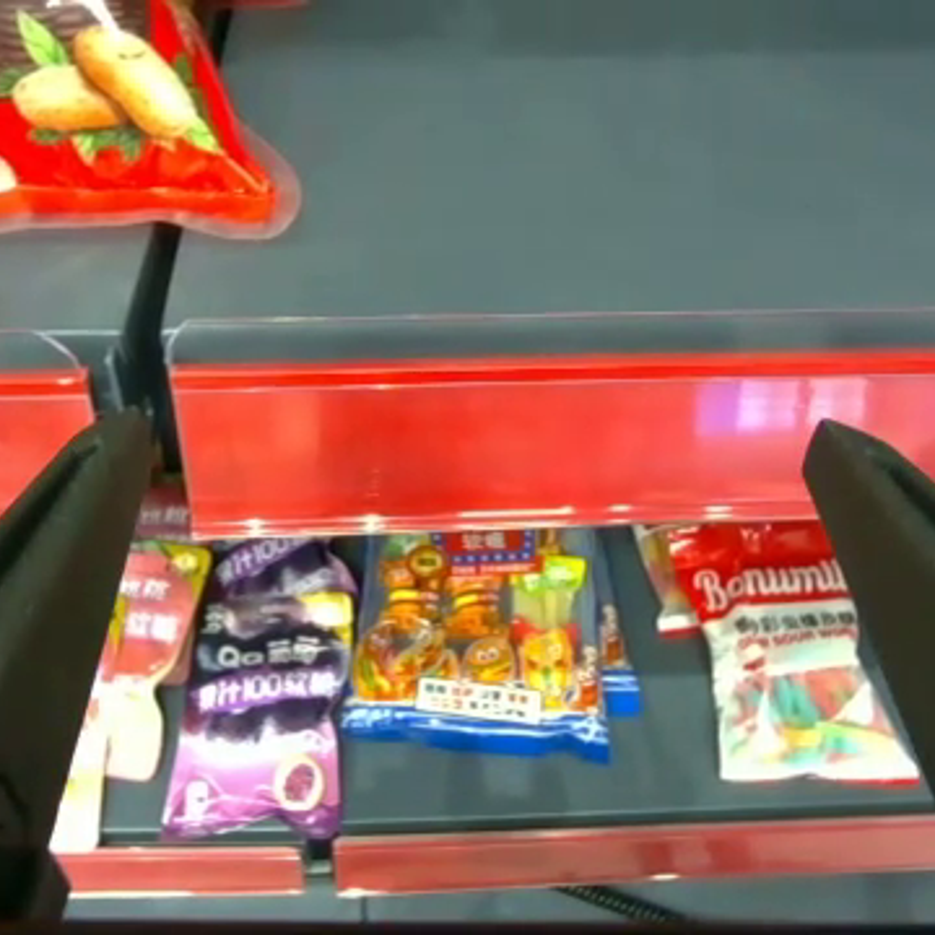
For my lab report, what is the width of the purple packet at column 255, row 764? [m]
about 0.087m

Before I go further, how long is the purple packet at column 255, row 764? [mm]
about 131mm

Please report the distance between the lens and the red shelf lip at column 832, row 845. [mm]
about 479mm

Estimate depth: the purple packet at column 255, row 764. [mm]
about 481mm

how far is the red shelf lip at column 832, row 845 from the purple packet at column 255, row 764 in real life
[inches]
about 12.9in

